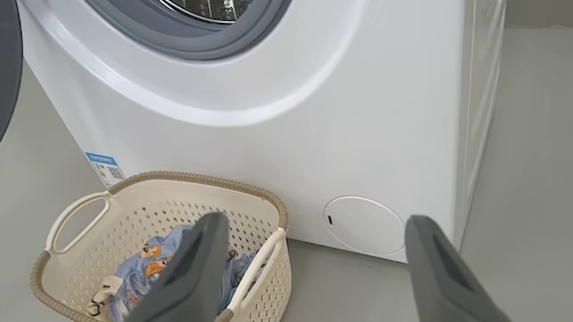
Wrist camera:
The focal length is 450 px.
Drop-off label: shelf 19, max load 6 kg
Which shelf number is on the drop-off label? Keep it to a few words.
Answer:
Shelf 19
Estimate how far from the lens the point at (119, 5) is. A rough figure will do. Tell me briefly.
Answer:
Depth: 53 cm.
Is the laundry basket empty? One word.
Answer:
No
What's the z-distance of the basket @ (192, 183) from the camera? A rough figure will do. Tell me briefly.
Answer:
Close to 63 cm.
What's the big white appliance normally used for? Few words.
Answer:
Washing clothes
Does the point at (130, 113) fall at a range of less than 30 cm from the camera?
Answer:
no
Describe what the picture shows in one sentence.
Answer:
A gripper's two dark fingers are in front of a white front-loading washing machine, with a cream basket holding some blue patterned fabric on the grey floor.
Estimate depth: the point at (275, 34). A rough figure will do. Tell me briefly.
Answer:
Depth: 45 cm.
